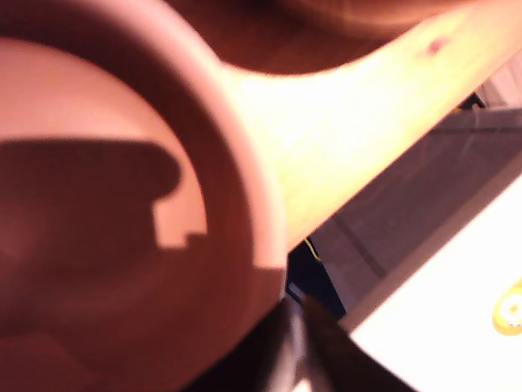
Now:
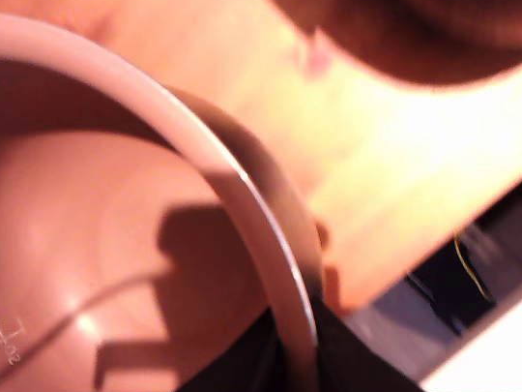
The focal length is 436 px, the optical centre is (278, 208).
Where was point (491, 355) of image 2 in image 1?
hidden
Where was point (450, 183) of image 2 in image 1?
[294, 186]
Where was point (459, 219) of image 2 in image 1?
[303, 228]
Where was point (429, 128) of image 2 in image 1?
[270, 117]
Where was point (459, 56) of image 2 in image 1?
[307, 25]
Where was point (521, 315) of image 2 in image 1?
[366, 335]
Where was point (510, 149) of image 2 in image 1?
[360, 147]
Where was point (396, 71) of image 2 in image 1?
[228, 36]
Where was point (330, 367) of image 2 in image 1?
on the gripper
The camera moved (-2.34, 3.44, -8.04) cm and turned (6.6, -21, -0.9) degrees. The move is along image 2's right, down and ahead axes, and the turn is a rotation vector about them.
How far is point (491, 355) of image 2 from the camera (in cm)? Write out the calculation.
Match in image 1: hidden, so can't triangulate
Depth ≈ 30.6 cm
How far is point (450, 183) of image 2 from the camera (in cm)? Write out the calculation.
Match in image 1: (294, 186)
Lens distortion: small
Without the rotation = (294, 186) rotated by (-6.6, 21, 0.9) degrees = (464, 239)
Disparity in y = 239 − 183 = 56 px
Pixels from centre = 239 − 208 = 31 px
Depth = (focal length × move down − pixels from centre × move ahead) / disparity = (436 × 3.44 − 31 × (-8.04)) / 56 = (1499.84 − (-249.24)) / 56 = 1749.08 / 56 = 31.2 cm
